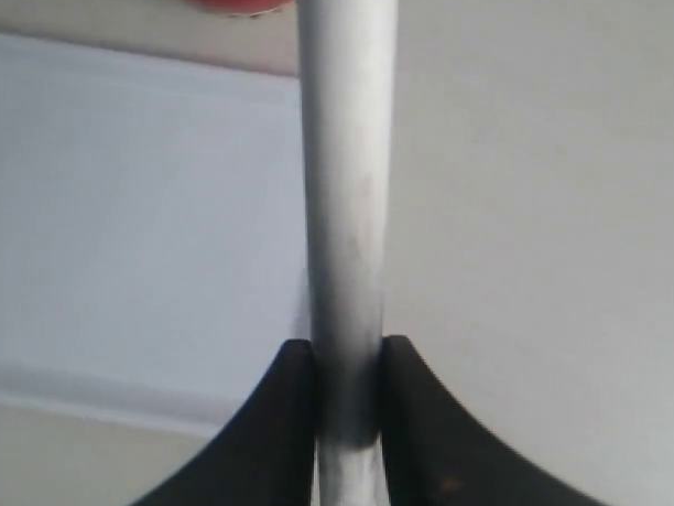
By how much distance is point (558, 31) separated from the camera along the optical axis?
0.995 ft

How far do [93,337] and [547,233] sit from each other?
0.867 ft

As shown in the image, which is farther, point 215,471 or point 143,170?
point 143,170

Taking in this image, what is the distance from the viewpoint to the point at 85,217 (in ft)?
1.033

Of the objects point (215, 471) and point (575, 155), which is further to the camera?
point (575, 155)

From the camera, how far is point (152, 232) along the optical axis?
313 millimetres

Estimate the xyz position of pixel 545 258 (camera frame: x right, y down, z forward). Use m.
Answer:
(0.117, 0.003, 0.305)

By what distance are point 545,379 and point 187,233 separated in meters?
0.217

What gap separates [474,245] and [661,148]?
0.380 ft

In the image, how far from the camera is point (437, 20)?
0.306m

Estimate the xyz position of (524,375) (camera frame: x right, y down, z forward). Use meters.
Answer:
(0.104, 0.068, 0.306)

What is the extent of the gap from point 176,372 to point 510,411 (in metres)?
0.188

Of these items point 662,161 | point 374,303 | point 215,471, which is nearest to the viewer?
point 215,471

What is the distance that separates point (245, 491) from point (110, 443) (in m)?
0.284

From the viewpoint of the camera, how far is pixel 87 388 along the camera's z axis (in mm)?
315

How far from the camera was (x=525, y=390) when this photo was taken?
30.6cm

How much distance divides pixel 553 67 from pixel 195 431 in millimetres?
287

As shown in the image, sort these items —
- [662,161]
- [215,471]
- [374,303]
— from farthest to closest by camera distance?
[662,161] > [374,303] > [215,471]

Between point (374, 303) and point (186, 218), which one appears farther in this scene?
point (186, 218)

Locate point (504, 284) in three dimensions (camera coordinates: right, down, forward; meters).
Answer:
(0.094, 0.018, 0.306)

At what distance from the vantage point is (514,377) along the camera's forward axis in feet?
1.006

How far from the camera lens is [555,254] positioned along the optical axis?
0.305m

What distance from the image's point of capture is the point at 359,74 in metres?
0.077
